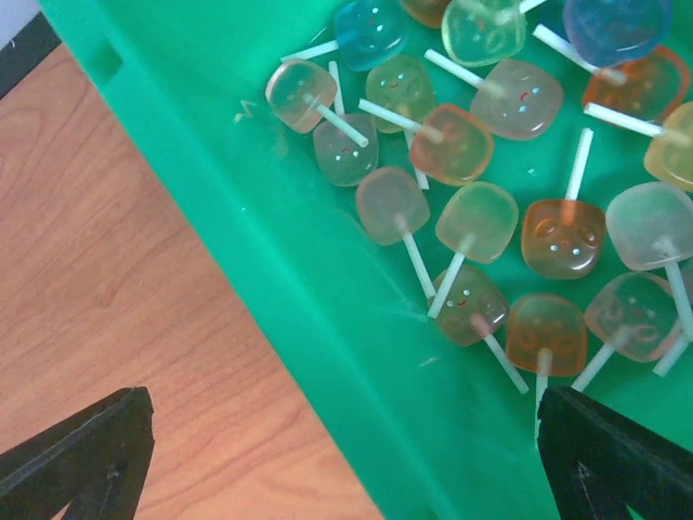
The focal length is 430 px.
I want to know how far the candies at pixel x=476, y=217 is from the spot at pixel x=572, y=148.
3.2 cm.

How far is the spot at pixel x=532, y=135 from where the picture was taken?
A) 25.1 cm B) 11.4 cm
B

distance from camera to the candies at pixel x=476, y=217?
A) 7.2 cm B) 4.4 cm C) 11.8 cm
C

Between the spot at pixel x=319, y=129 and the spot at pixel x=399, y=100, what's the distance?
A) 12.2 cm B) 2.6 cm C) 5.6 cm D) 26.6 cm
B

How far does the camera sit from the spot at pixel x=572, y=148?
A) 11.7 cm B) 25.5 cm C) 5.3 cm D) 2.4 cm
A

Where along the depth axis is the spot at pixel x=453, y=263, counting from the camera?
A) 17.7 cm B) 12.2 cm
B

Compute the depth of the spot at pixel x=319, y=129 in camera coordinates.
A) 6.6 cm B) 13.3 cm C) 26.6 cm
B

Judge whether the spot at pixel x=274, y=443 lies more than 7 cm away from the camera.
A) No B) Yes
B

